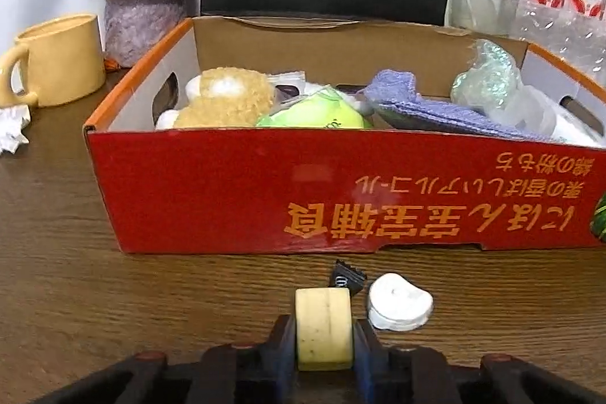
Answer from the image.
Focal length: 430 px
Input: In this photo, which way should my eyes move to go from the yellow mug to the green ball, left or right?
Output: right
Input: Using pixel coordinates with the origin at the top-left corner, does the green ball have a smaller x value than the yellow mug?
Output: no
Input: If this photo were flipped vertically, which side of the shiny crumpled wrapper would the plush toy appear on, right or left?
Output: left
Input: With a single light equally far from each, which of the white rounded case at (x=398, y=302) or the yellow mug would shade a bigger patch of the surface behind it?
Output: the yellow mug
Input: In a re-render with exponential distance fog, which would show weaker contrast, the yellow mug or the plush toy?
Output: the yellow mug
